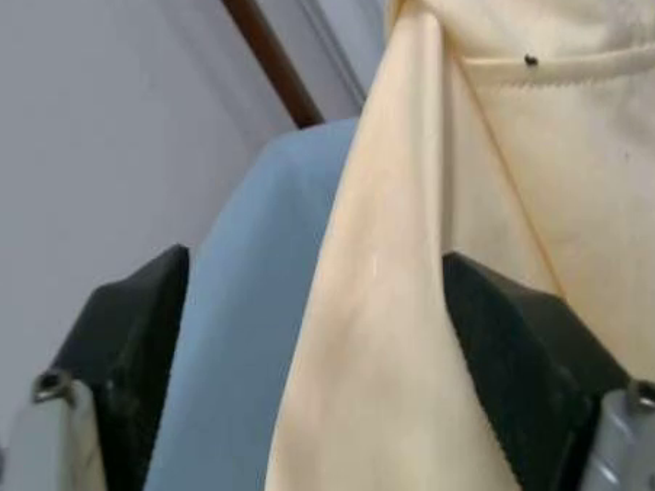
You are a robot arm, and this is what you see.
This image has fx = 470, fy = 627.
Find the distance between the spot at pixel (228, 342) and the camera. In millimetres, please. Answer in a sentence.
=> The camera is separated from the spot at pixel (228, 342) by 578 mm.
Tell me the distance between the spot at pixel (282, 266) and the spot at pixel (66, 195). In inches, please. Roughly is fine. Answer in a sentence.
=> The segment joining the spot at pixel (282, 266) and the spot at pixel (66, 195) has a length of 12 in.
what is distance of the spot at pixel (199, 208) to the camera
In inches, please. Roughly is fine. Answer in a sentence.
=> The camera sees the spot at pixel (199, 208) at a depth of 31 in.
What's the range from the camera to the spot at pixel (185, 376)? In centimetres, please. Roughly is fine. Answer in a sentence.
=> The spot at pixel (185, 376) appears at a camera distance of 53 cm.
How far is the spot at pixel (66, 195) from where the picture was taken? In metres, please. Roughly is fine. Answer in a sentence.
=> The spot at pixel (66, 195) appears at a camera distance of 0.58 m.
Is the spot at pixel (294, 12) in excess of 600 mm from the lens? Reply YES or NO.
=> YES.
